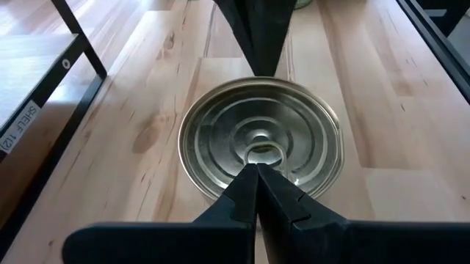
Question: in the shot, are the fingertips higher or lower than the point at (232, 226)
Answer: higher

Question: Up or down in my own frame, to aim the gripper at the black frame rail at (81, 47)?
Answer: up

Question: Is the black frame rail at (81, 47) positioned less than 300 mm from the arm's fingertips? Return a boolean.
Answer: true

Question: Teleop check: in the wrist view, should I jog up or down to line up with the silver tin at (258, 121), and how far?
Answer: up 17 mm

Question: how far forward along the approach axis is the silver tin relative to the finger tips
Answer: approx. 30 mm

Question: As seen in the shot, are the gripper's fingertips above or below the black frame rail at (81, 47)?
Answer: below

